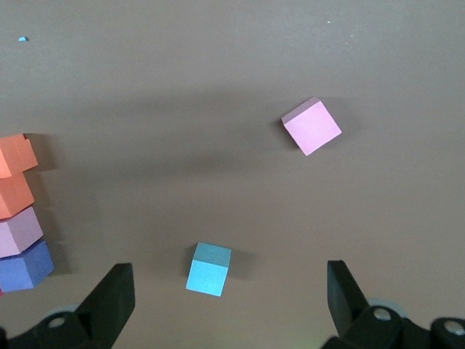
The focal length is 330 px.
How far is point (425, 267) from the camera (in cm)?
59.9
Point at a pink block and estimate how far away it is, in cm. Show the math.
Position in the image: (312, 127)
Opposite edges: (293, 137), (329, 113)
Apparent span = √((329 - 293)² + (137 - 113)²) = 43 px
Real span ≈ 6.3 cm
Depth = focal length · real span / apparent span = 330 · 6.3 / 43 = 48.3 cm
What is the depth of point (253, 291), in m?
0.620
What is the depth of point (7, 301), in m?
0.640
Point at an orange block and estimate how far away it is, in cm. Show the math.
Position in the image: (8, 156)
Opposite edges: (0, 138), (9, 175)
Apparent span = √((9 - 0)² + (175 - 138)²) = 38 px
Real span ≈ 5.9 cm
Depth = focal length · real span / apparent span = 330 · 5.9 / 38 = 51.2 cm
